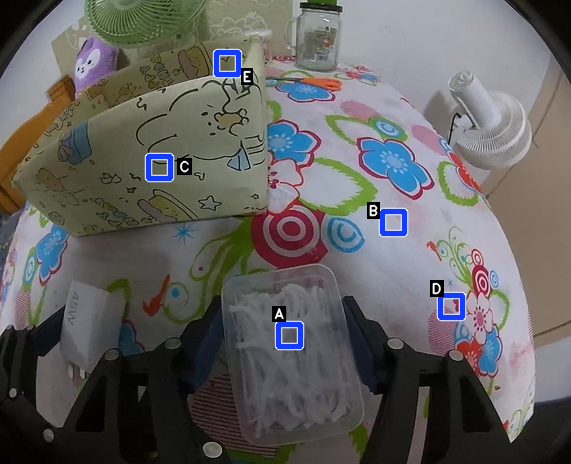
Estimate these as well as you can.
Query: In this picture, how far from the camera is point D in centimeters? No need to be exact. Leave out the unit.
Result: 12
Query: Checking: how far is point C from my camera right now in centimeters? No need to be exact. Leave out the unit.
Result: 9
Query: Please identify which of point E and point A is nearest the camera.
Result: point A
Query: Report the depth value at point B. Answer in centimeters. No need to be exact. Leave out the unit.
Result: 15
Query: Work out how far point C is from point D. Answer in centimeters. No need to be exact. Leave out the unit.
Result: 20
